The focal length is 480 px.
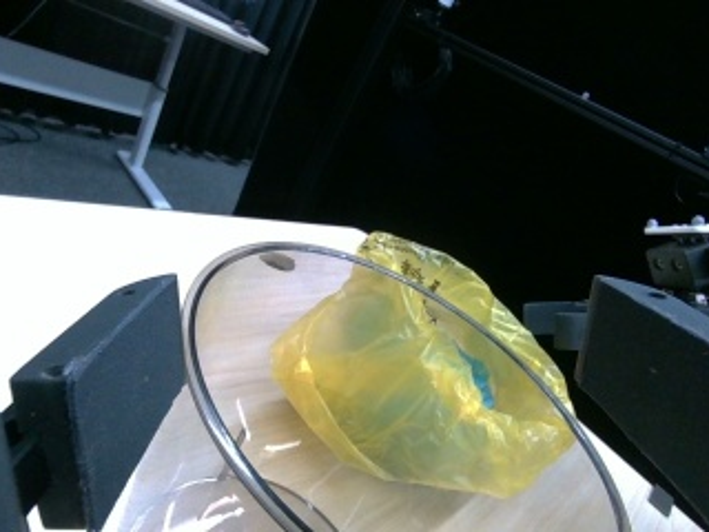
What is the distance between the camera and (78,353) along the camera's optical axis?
0.201ft

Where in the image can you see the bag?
(402,389)

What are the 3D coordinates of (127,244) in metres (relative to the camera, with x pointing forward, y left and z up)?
(0.438, 0.211, 0.020)

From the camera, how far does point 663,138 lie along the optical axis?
114.8cm

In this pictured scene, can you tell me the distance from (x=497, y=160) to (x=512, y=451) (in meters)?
1.32

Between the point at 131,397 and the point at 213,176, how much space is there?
2600 millimetres

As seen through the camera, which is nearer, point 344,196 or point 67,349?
point 67,349

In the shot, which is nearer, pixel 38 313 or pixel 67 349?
pixel 67 349

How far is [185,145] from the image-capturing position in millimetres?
2580

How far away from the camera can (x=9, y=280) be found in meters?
0.33

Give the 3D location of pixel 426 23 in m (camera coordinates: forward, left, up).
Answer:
(1.507, -0.224, 0.760)

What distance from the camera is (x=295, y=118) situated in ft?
5.56

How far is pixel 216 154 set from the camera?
273.8cm

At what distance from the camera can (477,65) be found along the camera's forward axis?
144.4 centimetres

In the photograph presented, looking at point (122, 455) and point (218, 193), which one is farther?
point (218, 193)

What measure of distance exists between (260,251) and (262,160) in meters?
1.66

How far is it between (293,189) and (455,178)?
1.953ft

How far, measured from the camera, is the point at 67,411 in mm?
57
